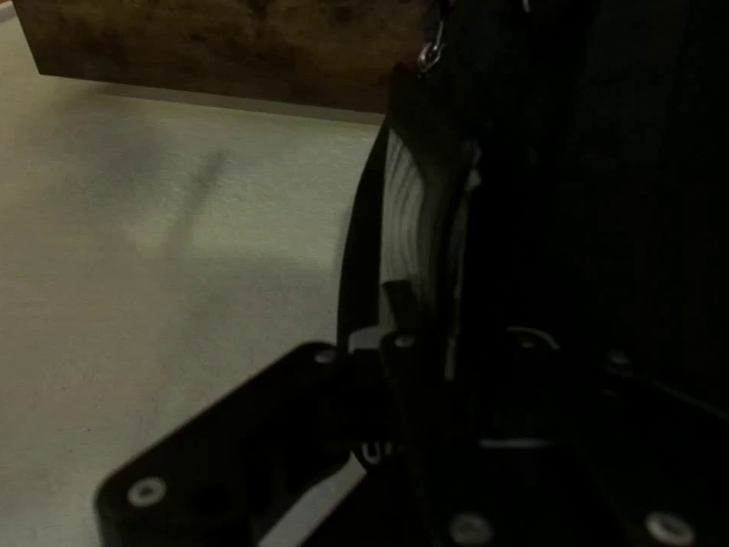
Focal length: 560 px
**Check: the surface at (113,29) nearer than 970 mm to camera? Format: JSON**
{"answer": true}

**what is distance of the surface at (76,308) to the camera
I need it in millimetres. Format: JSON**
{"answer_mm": 385}

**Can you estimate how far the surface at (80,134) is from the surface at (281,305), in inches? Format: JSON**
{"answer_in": 14.4}

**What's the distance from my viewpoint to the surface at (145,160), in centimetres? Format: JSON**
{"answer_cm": 54.1}

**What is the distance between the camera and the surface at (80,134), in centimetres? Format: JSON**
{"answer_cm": 58.8}

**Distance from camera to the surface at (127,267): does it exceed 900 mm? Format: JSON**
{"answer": false}

